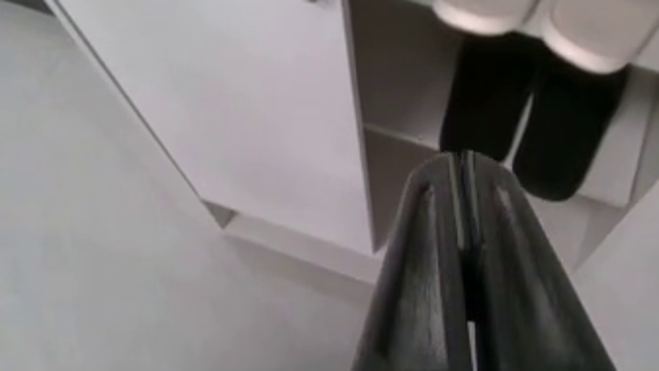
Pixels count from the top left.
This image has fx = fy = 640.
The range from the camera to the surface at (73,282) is 4.0 ft.
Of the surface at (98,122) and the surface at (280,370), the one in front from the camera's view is the surface at (280,370).
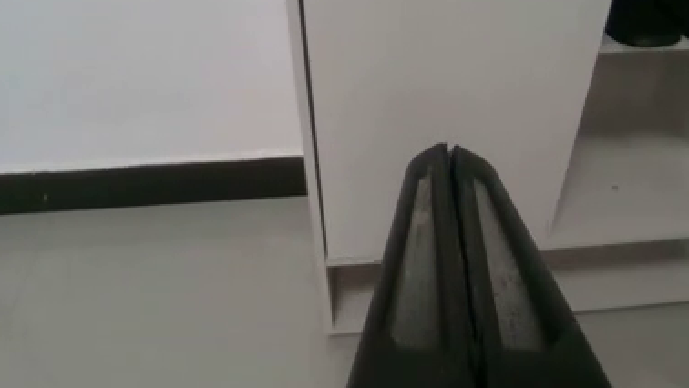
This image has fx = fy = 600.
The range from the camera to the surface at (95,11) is 2.7 ft.
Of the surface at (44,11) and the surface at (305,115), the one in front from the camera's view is the surface at (305,115).
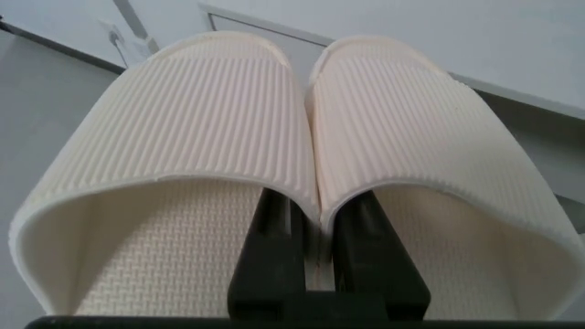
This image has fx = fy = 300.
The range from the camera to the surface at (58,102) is 5.1 ft.
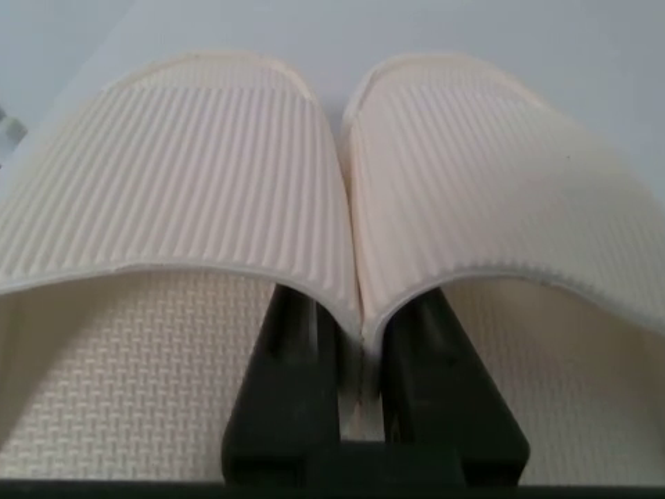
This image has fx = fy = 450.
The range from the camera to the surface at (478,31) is 1.0 ft.
